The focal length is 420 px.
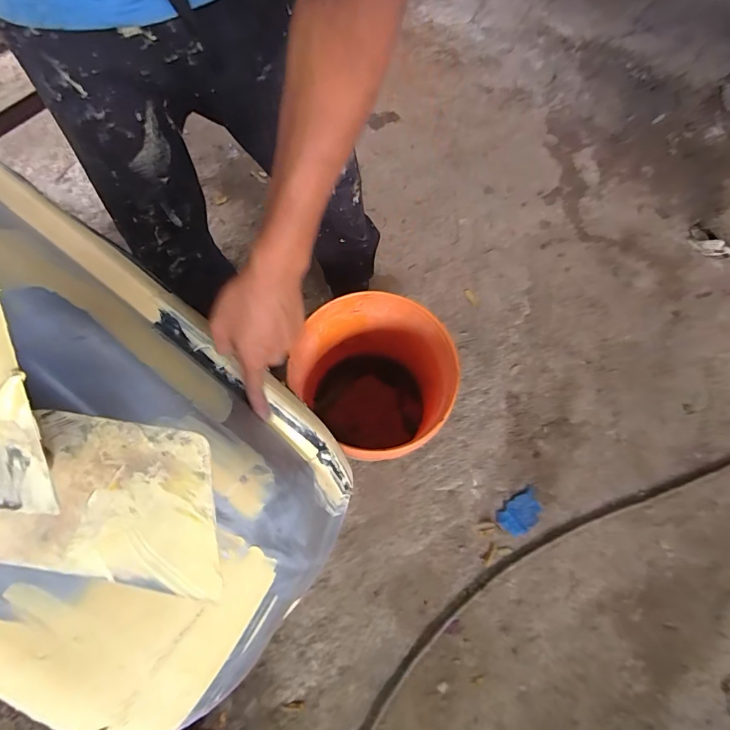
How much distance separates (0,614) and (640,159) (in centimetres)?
185.0

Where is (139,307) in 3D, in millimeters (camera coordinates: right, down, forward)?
(-235, -60, 421)

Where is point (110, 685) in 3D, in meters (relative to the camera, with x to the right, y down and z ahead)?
(-0.169, 0.211, 0.276)

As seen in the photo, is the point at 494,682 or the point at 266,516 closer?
the point at 266,516

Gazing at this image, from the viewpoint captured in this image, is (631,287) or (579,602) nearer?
(579,602)

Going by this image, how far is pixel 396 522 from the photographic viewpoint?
38.67 inches

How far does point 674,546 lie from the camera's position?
3.304ft

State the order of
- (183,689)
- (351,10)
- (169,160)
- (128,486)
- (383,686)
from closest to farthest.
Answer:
(128,486)
(351,10)
(183,689)
(169,160)
(383,686)

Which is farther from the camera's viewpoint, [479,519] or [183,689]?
[479,519]

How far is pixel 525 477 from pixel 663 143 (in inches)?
49.47

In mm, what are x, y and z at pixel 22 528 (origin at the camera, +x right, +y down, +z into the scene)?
(-210, 100, 250)

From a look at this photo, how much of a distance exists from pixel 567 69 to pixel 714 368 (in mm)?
1118

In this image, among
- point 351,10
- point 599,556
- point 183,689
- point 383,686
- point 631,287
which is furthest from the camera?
point 631,287

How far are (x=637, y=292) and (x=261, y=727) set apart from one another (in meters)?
1.483

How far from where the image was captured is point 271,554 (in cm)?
36.5

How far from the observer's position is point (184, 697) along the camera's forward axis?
1.048ft

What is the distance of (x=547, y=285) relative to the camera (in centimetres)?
123.1

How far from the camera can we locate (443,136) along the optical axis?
1.384m

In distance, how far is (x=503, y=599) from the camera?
0.975 m

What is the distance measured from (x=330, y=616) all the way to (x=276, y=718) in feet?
0.714

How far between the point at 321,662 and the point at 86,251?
0.910m

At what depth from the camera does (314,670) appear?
895mm

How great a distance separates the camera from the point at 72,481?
0.803 ft
